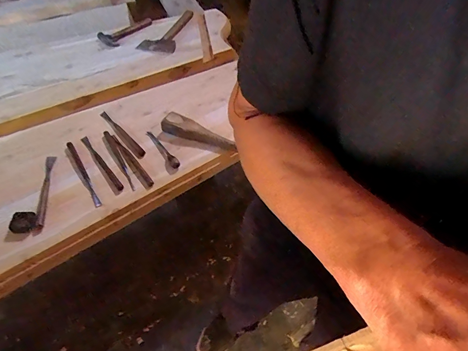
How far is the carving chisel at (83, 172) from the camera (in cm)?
93.3
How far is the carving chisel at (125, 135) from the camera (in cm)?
106.2
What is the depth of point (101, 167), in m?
0.94
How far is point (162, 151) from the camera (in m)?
0.98
